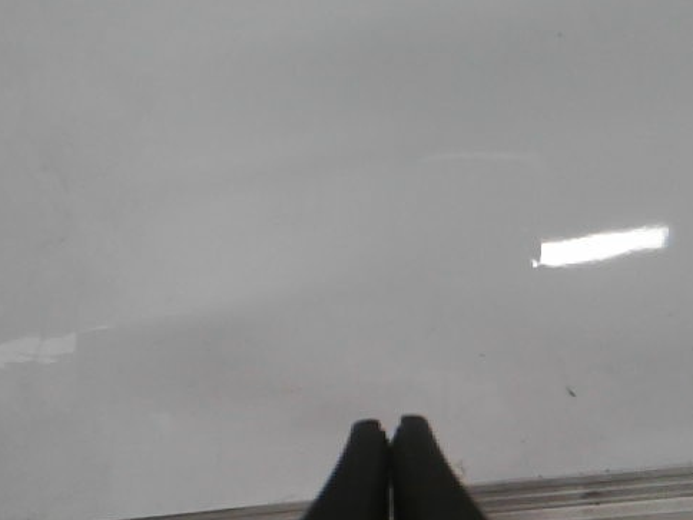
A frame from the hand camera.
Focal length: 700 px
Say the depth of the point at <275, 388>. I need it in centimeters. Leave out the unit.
22.4

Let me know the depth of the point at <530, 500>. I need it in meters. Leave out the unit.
0.202

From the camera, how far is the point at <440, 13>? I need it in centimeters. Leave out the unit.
20.5

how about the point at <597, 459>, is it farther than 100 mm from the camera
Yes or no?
yes

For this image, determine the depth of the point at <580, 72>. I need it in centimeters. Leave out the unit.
19.9

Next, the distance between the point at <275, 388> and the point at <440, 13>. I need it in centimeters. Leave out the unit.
12.4

